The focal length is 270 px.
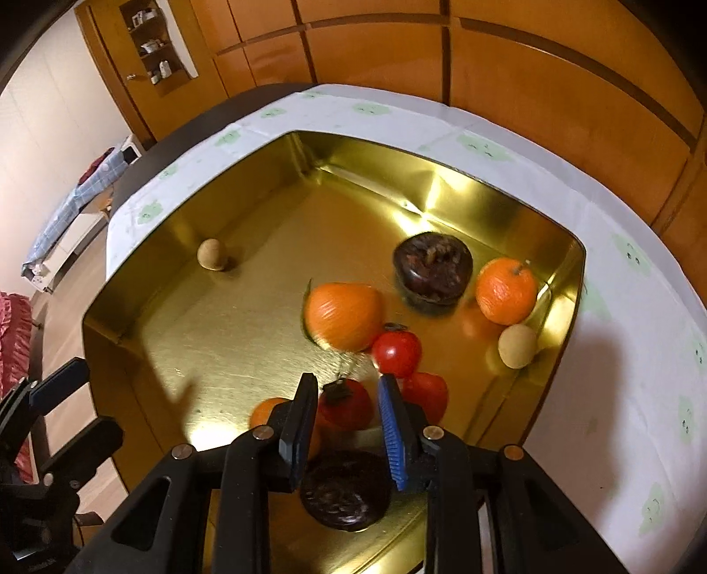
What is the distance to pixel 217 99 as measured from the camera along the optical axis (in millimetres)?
1825

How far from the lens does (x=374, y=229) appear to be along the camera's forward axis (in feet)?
0.690

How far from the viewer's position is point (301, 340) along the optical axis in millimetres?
169

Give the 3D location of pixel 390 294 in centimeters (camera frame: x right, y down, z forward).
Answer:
(2.4, 0.5, 17.9)

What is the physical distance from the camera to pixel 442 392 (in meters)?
0.117

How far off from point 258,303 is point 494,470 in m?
0.176

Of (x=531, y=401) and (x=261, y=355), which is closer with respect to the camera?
(x=531, y=401)

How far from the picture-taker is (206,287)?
20.5cm

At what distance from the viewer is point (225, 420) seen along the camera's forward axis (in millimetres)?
145

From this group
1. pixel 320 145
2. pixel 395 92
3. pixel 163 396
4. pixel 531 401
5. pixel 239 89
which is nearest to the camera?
pixel 531 401

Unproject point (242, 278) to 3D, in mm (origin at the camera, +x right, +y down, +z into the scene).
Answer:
(-87, -8, 204)

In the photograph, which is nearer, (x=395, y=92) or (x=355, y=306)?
(x=355, y=306)

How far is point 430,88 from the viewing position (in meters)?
0.363

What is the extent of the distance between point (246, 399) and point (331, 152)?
0.728 feet

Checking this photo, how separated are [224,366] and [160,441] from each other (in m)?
0.082

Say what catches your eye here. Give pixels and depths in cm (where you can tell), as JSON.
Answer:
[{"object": "small red tomato", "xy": [342, 404], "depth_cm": 12.2}, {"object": "cloth-covered counter", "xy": [619, 398]}, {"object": "pale little fruit", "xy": [517, 347], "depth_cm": 12.8}, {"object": "gold tray", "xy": [442, 186], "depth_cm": 18.1}, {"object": "dark round fruit", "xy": [433, 267], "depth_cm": 15.0}]

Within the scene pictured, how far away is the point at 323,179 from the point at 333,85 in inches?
15.93

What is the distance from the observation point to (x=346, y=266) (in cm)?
19.5
